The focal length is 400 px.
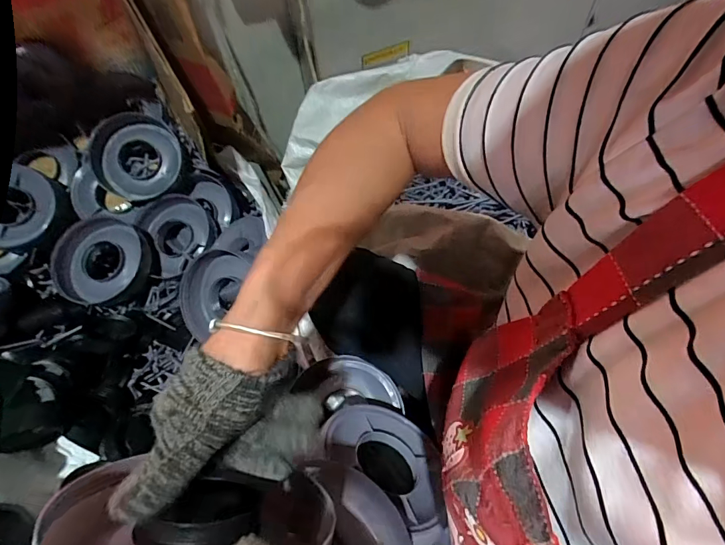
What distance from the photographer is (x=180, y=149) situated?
0.795m

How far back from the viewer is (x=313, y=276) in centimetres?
27.7

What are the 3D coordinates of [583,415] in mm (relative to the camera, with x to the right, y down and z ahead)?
(113, 73, 202)

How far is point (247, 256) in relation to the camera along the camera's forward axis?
64.8 centimetres

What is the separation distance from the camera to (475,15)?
74.7 centimetres

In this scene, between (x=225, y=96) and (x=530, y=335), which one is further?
(x=225, y=96)

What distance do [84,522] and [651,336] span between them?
0.328m

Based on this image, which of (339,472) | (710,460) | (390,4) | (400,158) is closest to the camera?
(710,460)

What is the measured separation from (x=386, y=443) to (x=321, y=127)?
1.705ft

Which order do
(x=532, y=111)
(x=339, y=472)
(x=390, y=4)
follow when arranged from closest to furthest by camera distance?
(x=532, y=111)
(x=339, y=472)
(x=390, y=4)

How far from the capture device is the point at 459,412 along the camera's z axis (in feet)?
0.949

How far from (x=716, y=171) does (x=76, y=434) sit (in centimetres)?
70.4

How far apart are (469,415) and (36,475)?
580 millimetres

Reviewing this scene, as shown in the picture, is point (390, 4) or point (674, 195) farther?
point (390, 4)

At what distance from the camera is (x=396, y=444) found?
17.70 inches

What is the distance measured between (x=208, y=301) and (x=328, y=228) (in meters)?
0.437

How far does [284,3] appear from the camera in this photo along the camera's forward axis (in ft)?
2.212

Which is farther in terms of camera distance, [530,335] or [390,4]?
[390,4]

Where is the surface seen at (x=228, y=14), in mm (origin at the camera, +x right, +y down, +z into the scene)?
(-227, -438, 674)

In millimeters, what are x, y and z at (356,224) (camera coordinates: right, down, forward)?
(-4, -34, 288)

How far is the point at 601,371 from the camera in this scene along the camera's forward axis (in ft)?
0.636

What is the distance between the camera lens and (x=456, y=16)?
2.317 ft

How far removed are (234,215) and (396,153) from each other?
0.604 meters
